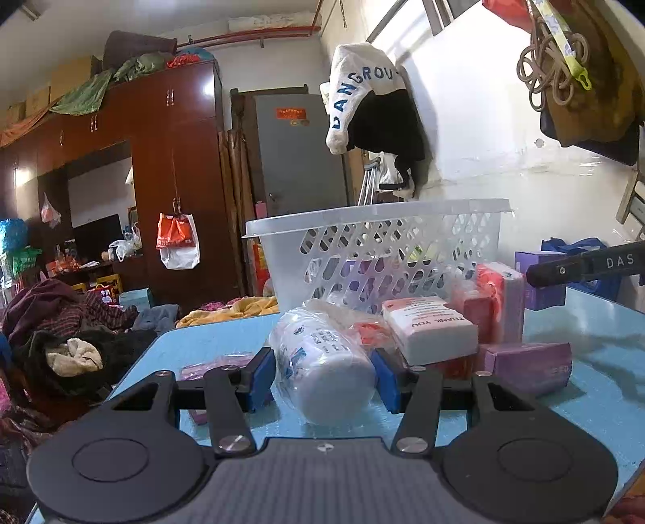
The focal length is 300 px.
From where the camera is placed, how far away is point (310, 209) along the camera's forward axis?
2697 millimetres

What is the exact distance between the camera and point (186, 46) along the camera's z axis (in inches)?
82.46

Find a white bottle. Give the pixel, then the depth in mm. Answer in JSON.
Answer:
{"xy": [323, 363], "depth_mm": 132}

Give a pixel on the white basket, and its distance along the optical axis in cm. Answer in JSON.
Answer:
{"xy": [375, 218], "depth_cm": 25.0}

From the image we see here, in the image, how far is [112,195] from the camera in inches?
94.20

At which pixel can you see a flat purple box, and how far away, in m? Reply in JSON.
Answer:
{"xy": [528, 363], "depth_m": 0.153}

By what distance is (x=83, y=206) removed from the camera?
2351mm

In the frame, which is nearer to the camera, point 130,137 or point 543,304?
point 543,304

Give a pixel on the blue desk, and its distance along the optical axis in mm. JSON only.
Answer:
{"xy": [202, 343], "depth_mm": 339}

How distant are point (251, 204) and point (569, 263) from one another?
2692 mm

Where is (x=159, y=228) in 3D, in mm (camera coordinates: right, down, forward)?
(-1292, -461, 2115)

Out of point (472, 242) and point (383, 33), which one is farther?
point (383, 33)

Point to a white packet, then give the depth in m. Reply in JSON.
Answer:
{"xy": [429, 329], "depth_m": 0.177}

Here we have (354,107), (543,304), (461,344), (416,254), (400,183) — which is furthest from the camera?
(400,183)

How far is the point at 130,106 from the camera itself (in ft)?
6.022

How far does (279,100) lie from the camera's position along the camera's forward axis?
7.858ft

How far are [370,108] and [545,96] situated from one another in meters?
0.920

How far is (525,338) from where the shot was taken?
0.236 m

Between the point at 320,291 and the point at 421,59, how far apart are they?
1.412 metres

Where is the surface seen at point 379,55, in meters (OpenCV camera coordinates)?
(0.296, -1.191, 1.188)

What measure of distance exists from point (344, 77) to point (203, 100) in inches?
60.00

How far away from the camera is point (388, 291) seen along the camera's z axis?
0.284 m
